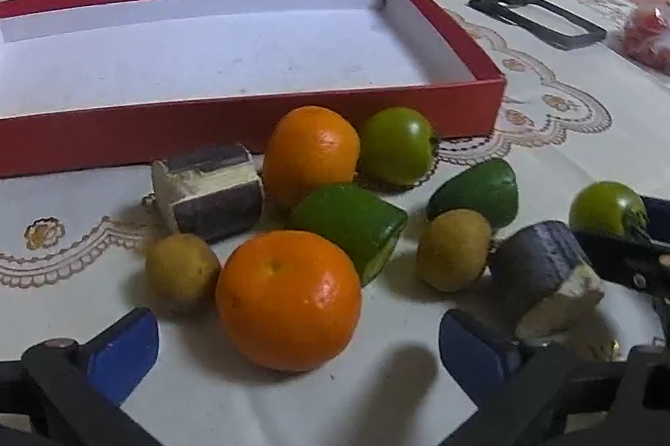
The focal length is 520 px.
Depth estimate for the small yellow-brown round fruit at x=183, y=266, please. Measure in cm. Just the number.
16.8
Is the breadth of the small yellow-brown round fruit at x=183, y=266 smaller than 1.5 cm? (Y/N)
N.
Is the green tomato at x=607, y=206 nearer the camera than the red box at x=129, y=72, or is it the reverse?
green tomato
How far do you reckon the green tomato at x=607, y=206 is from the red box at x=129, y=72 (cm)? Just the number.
27.4
